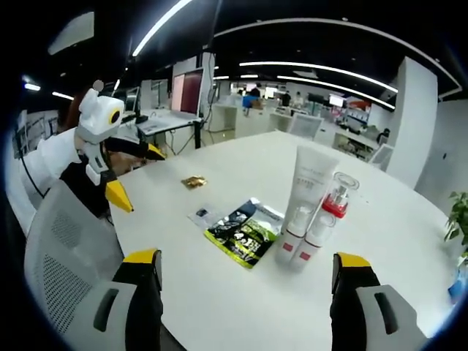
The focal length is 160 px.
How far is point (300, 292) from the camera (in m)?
0.190
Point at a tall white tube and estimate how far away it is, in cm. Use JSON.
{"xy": [311, 181], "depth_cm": 19.6}
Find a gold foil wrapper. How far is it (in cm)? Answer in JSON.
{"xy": [192, 180], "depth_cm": 44.5}
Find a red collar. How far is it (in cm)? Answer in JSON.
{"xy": [338, 197], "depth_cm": 17.7}
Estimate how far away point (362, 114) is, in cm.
366.8
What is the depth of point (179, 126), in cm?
58.0
